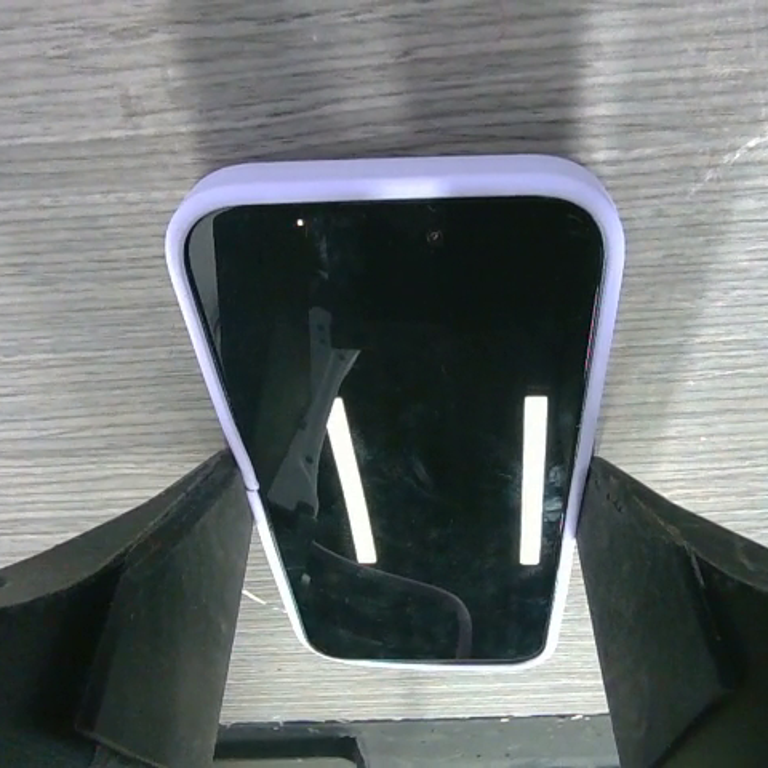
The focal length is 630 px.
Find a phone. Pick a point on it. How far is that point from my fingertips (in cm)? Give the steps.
Where the fingertips would meet: at (414, 464), depth ≈ 14.9 cm
Phone: at (400, 320), depth ≈ 11.1 cm
Forward = object depth − fingertip depth = 11.1 − 14.9 = -3.8 cm
Right of the fingertips ≈ -0.2 cm
Down from the fingertips ≈ -3.0 cm
Straight-line distance = √(forward² + right² + down²) = √((-3.8)² + (-0.2)² + (-3.0)²) = 4.8 cm
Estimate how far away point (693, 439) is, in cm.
14.3
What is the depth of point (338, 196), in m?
0.096
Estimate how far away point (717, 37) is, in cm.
8.9
